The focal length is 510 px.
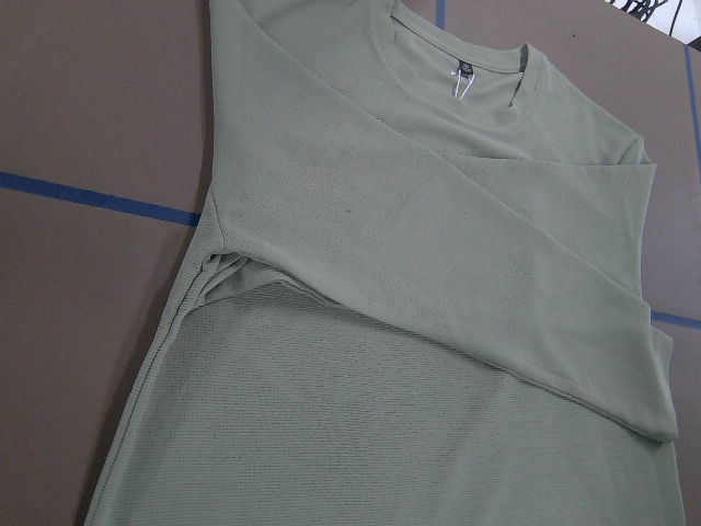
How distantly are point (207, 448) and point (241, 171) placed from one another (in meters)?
0.196

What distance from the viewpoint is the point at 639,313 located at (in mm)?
510

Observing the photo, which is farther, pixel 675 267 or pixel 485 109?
pixel 675 267

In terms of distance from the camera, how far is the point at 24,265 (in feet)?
1.016

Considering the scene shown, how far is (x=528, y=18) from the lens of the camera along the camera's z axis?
57.1 centimetres

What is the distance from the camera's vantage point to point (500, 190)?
48.4 cm

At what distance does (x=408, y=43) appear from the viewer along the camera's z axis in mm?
481

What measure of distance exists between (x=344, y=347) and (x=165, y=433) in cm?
13.5

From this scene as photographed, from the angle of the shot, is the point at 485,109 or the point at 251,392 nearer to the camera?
the point at 251,392

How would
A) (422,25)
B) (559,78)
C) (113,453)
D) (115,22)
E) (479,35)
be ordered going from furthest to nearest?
(559,78), (479,35), (422,25), (115,22), (113,453)

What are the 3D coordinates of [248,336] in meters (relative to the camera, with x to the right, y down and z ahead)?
(-0.072, 0.050, 0.356)

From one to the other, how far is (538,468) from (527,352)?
0.097m

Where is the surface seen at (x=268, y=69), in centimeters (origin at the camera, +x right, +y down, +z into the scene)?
(-6.7, -15.9, 41.3)

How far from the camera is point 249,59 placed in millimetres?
407

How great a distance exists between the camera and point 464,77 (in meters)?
0.503

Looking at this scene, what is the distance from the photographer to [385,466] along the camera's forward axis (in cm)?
37.5

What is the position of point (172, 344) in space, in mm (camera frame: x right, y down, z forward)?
(-117, 52, 334)

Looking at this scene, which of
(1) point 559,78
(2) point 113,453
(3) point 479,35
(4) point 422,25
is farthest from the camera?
(1) point 559,78

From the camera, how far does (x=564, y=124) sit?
55.2 cm

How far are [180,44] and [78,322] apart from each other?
0.219m

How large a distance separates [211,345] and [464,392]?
20.8 centimetres

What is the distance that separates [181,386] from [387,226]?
0.660ft
